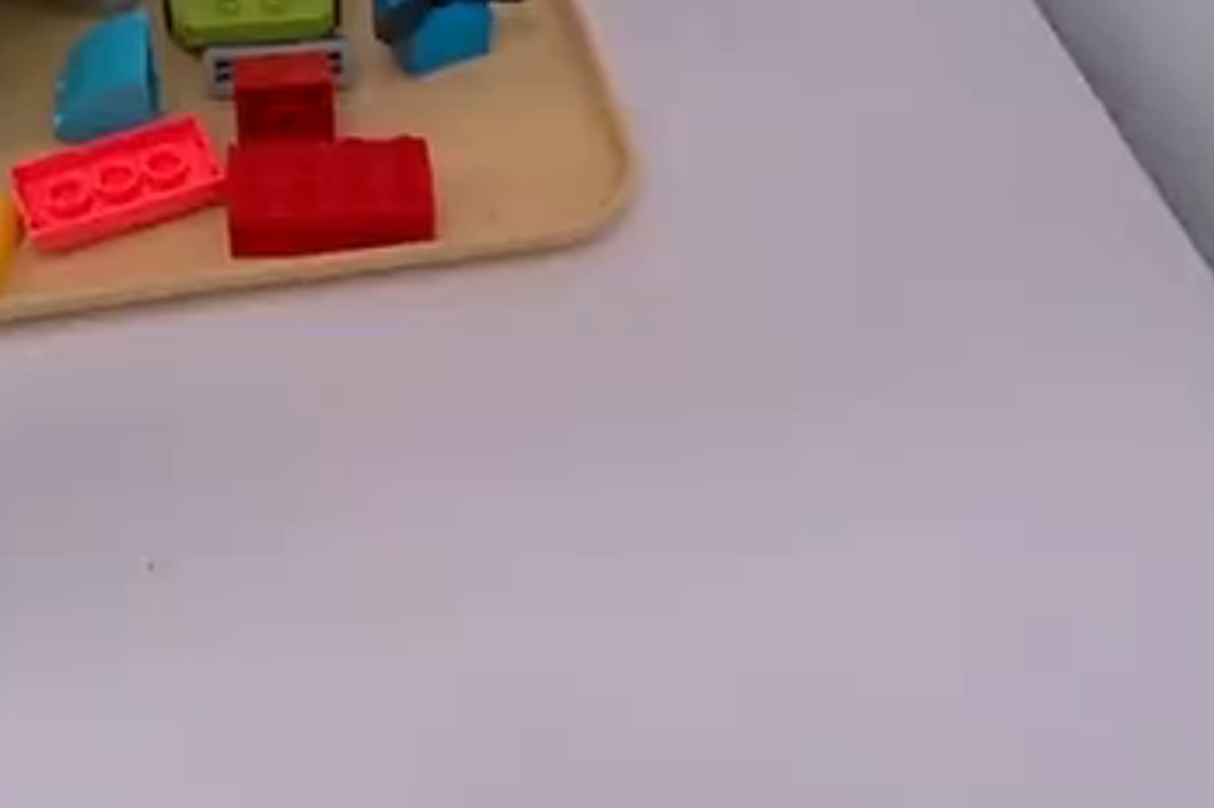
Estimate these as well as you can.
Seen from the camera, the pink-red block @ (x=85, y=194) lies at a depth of 0.431 m.
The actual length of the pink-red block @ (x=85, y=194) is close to 0.064 m.
